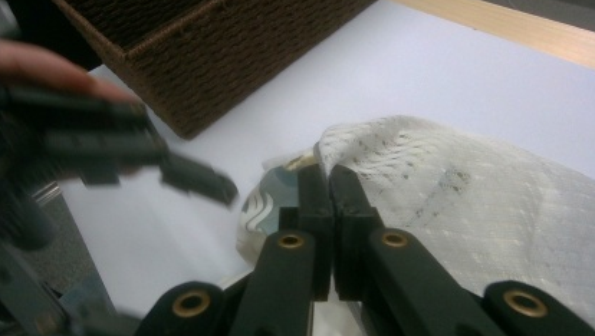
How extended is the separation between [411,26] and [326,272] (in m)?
0.409

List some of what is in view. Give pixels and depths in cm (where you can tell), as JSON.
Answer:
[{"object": "cloth", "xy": [451, 190]}, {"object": "basket", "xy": [207, 61], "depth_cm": 31.4}]

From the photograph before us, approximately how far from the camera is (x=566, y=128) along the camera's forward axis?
0.937 feet

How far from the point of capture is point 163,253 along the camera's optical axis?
0.936ft

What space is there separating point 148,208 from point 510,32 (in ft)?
1.480

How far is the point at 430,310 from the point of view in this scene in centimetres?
5.0

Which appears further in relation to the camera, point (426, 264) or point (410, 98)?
point (410, 98)

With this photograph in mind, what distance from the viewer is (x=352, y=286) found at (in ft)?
0.255

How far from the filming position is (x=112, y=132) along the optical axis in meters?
0.160

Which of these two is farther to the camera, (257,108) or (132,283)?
(257,108)

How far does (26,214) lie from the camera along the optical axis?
13.1 centimetres

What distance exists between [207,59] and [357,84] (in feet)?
0.547

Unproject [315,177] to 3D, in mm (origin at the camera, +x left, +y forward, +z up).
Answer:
(-6, 102, -3)

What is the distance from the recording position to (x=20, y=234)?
12.7 centimetres

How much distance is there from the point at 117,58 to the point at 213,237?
0.610 feet

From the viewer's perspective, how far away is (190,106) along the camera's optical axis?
0.329 metres

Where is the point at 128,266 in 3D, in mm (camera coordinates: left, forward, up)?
(155, 284, -90)

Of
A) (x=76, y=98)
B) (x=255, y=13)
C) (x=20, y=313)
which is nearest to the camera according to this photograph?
(x=20, y=313)
